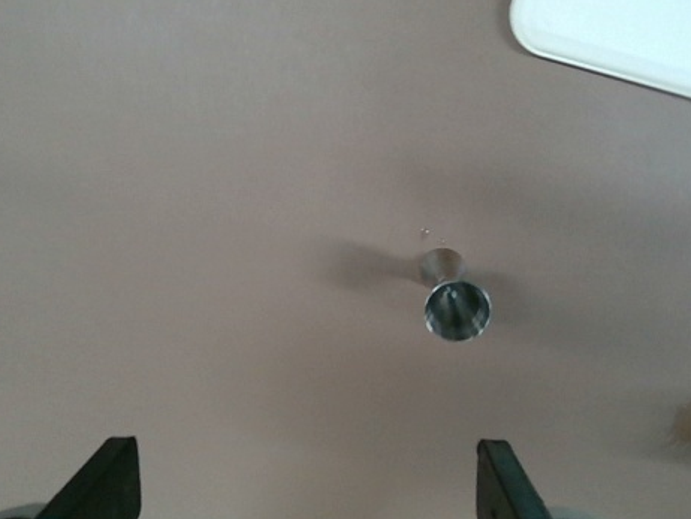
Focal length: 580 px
### Estimate the distance from the camera to point 81,395. Reply in plain English.
The camera is 22 inches from point 81,395.

### Depth-wise, point 65,371 or point 412,66: which comes first? Reply in plain English.
It looks like point 412,66 is nearer.

### What is the distance between the camera and point 560,331? Reply in plain English.
It's about 21 inches away.

### Range to point 606,500? Reply in plain English.
Somewhere near 23 inches.

### Next, the distance between point 65,371 and point 560,331. Reply in plain English.
Just about 19 inches.

### what is distance of point 427,262 to the camera
Reply in plain English.
21 inches or so.

